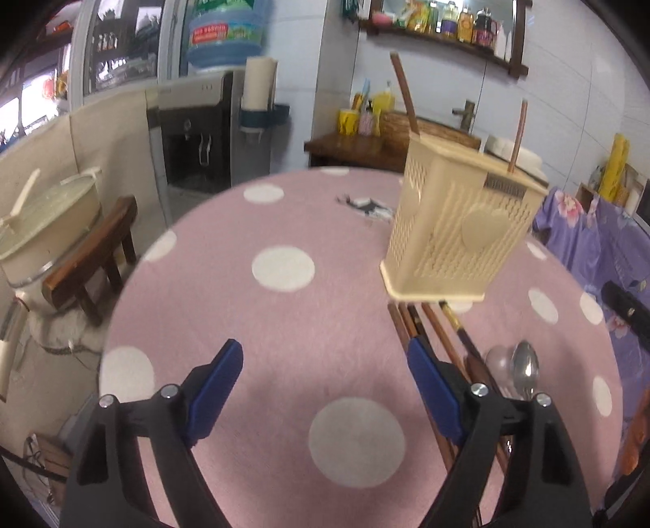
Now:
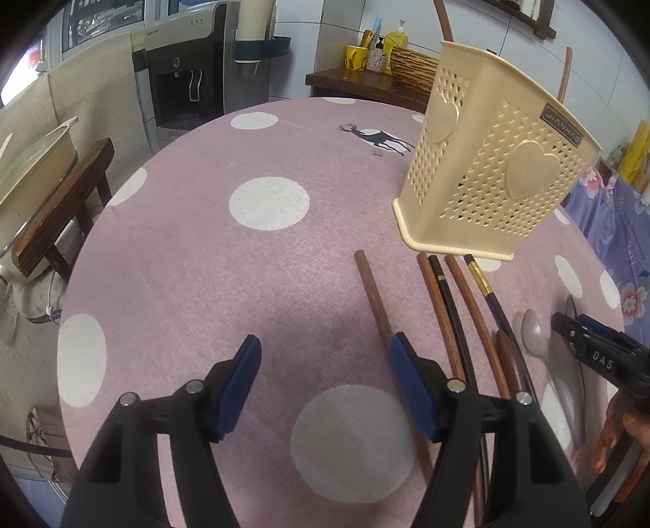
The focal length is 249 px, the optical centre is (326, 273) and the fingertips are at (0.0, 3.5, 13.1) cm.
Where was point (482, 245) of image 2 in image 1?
[454, 290]
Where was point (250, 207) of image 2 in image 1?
[269, 272]
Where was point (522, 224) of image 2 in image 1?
[485, 270]
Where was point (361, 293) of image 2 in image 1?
[357, 334]
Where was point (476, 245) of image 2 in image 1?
[448, 292]
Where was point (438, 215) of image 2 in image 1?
[413, 272]
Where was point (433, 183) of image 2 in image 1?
[407, 249]
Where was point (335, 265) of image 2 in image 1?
[336, 315]
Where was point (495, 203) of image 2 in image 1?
[457, 257]
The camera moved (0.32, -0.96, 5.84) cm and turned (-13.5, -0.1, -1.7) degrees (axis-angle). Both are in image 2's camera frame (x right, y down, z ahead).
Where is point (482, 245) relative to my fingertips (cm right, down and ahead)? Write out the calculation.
Match in image 1: (454, 290)
Lens distortion: too large to triangulate
Depth ≈ 18.6 cm
Right of the camera ≈ 13.7 cm
Down from the camera ≈ -2.5 cm
From the fingertips = (right, down, depth) − fingertips = (13.7, -2.5, 18.6) − (0.0, 3.5, 13.1) = (13.7, -6.0, 5.5) cm
If I closed now, would that point be between the fingertips? no
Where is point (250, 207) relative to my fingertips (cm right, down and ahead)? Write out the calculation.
Match in image 1: (269, 272)
Lens distortion: too large to triangulate
Depth ≈ 19.2 cm
Right of the camera ≈ -6.2 cm
Down from the camera ≈ -5.3 cm
From the fingertips = (right, down, depth) − fingertips = (-6.2, -5.3, 19.2) − (0.0, 3.5, 13.1) = (-6.2, -8.8, 6.1) cm
If I closed now, would that point be between the fingertips? no
